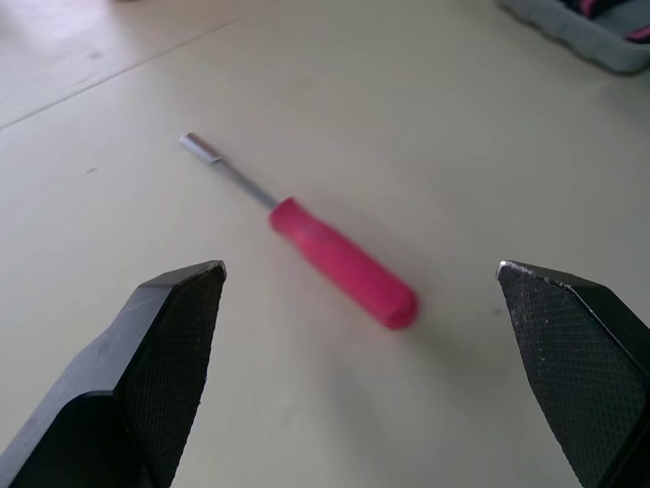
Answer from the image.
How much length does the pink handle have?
I make the pink handle about 87 millimetres.
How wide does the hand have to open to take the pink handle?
It's about 21 millimetres across.
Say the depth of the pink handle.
I'd say 171 millimetres.
